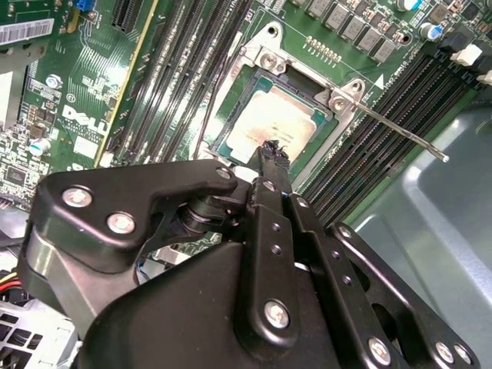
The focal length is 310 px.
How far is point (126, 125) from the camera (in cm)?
17.8
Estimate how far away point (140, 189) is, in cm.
8.3
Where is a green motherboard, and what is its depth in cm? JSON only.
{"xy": [132, 82], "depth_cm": 14.7}
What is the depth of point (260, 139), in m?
0.179
